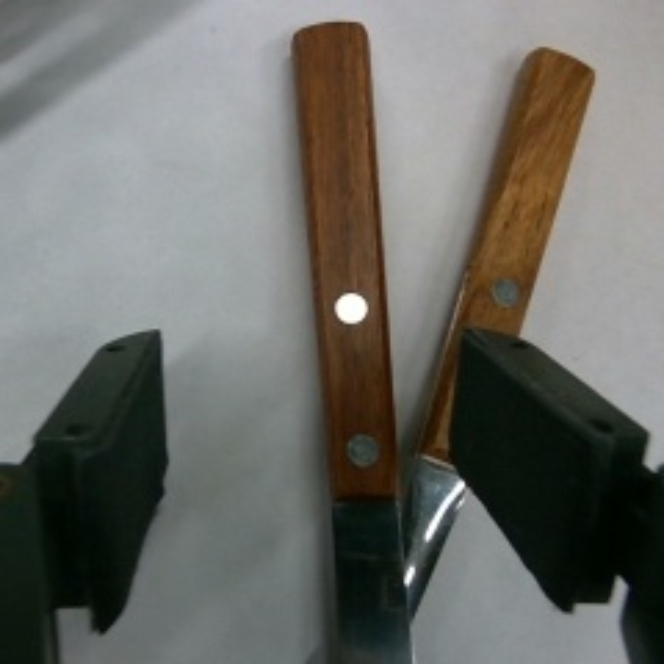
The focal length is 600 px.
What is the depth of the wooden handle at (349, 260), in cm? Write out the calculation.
Actual size ≈ 1.3 cm
Opposite edges: (313, 264), (379, 258)
Apparent size = √((379 - 313)² + (264 - 258)²) = 66 px
Depth = focal length × actual size / apparent size = 600 × 1.3 / 66 = 11.8 cm
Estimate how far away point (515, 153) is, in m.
0.13
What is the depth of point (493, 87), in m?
0.14
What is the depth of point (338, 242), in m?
0.12
